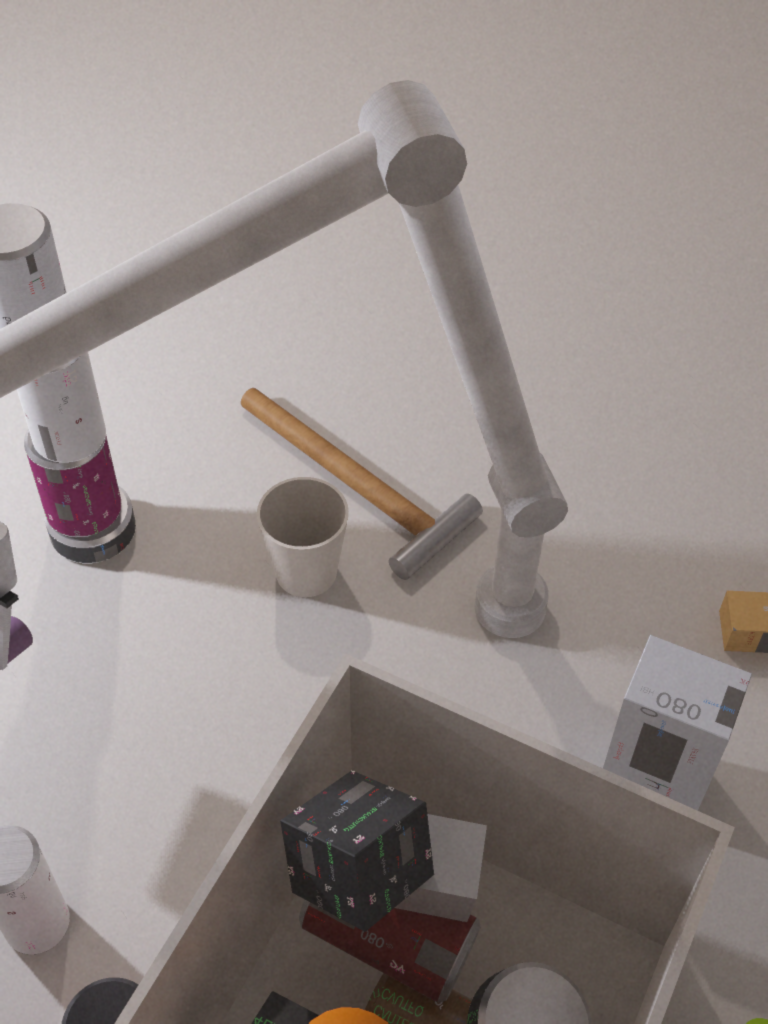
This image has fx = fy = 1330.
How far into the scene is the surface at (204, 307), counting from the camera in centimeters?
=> 152.8 cm
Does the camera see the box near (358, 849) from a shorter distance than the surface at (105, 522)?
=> Yes
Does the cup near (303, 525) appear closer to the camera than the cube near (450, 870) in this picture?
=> No
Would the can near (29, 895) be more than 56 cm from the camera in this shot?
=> Yes
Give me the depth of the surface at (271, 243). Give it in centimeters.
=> 83.0 cm
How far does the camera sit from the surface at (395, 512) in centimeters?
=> 132.2 cm
